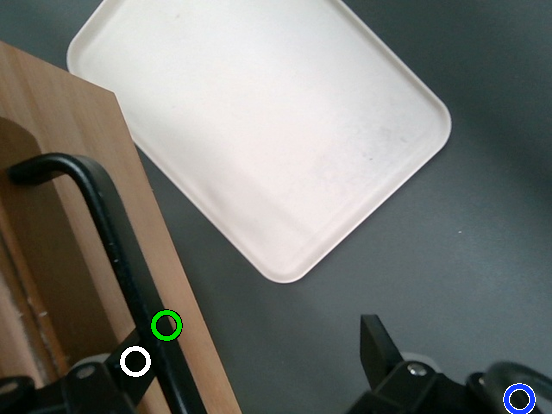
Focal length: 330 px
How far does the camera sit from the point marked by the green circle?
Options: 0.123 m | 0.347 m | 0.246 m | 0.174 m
0.123 m
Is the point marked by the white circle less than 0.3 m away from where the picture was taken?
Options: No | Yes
Yes
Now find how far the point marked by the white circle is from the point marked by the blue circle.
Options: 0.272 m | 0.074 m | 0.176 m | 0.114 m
0.114 m
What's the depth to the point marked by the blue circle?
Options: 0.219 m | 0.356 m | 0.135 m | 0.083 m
0.083 m
